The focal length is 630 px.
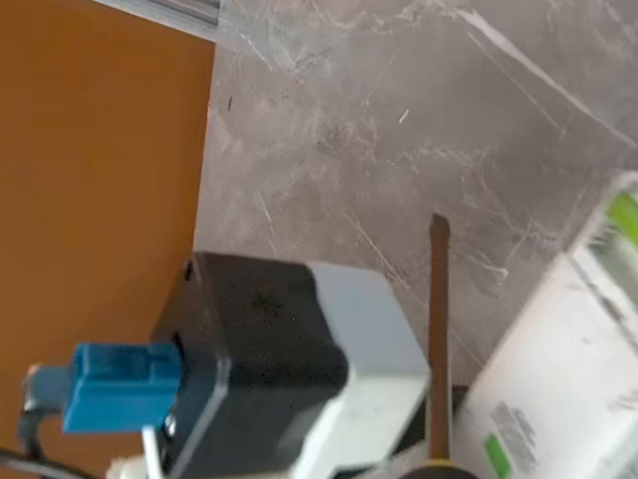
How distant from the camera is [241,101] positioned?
57.7 centimetres

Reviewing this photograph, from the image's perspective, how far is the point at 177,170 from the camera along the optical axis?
2.211ft

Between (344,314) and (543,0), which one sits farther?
(543,0)

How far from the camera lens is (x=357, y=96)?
1.250ft

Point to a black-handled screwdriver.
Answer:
(439,342)

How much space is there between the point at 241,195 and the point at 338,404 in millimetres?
428

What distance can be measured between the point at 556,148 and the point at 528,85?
0.110 ft

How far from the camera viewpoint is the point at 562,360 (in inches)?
7.55

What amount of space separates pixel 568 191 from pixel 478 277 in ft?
0.18

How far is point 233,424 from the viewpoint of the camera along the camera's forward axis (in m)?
0.11

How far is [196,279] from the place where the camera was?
122 mm

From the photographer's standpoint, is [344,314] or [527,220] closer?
[344,314]

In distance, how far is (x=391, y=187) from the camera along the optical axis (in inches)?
13.06

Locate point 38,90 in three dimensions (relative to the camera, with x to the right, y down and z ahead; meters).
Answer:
(-0.246, -0.129, 0.632)

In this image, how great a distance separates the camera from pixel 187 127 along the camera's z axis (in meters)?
0.69

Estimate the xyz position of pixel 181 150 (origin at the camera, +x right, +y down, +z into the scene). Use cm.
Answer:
(-13.1, -8.6, 67.9)

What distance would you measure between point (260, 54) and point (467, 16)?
0.946 ft

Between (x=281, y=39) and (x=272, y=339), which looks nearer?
(x=272, y=339)
